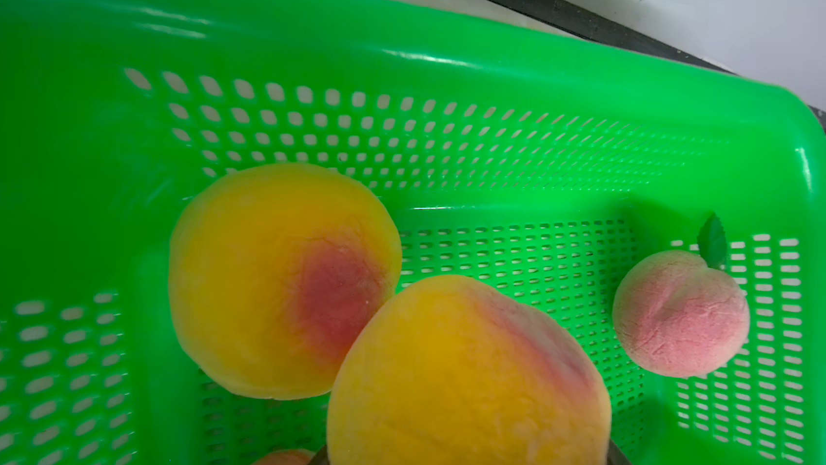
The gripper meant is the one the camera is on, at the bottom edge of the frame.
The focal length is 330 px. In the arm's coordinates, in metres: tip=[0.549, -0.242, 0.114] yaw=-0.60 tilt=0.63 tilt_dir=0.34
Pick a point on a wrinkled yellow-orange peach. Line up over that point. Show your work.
Wrinkled yellow-orange peach: pixel (470, 411)
Where the gripper would land: (463, 458)
Error right in the picture ≈ -0.010 m, ignoring height (the point only appears right of the landing spot because of the viewpoint)
Error up in the picture ≈ 0.023 m
Picture right, in the arm's axes = (cos(yaw), sin(yaw)) = (cos(-0.60), sin(-0.60)) = (0.825, -0.565)
Picture up, in the arm's axes = (-sin(yaw), cos(yaw)) = (0.565, 0.825)
Move = error right × picture right + error up × picture up = -0.010 × (0.825, -0.565) + 0.023 × (0.565, 0.825) = (0.005, 0.025) m
Target = tip + move = (0.549, -0.242) + (0.005, 0.025) = (0.554, -0.217) m
Distance to move = √(0.005² + 0.025²) = 0.025 m
Lined up before moving (within 0.02 m)? 0.025 ≥ 0.02, so no
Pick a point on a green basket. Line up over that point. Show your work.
Green basket: pixel (548, 156)
Where the gripper would land: (463, 458)
Error right in the picture ≈ 0.056 m
Error up in the picture ≈ 0.101 m
Picture right, in the arm's axes = (cos(yaw), sin(yaw)) = (cos(-0.60), sin(-0.60)) = (0.825, -0.565)
Picture up, in the arm's axes = (-sin(yaw), cos(yaw)) = (0.565, 0.825)
Move = error right × picture right + error up × picture up = 0.056 × (0.825, -0.565) + 0.101 × (0.565, 0.825) = (0.103, 0.052) m
Target = tip + move = (0.549, -0.242) + (0.103, 0.052) = (0.652, -0.190) m
Distance to move = √(0.103² + 0.052²) = 0.115 m
Lined up before moving (within 0.02 m)? 0.115 ≥ 0.02, so no
